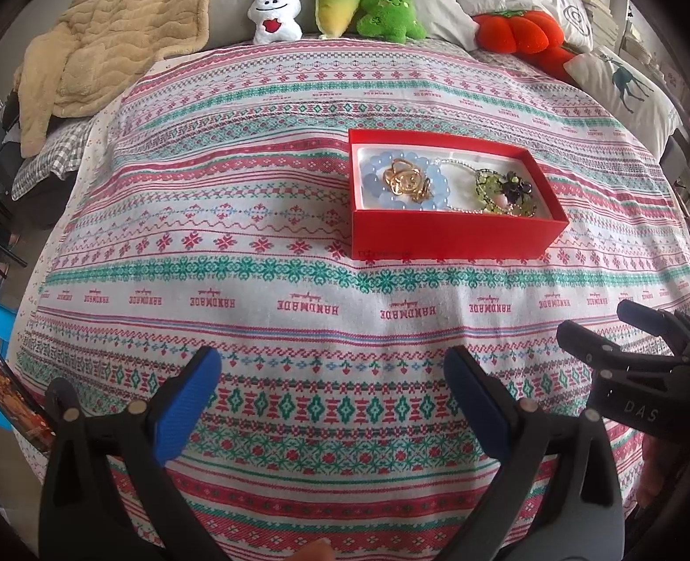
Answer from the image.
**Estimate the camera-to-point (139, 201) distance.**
0.209 m.

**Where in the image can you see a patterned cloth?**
(253, 216)

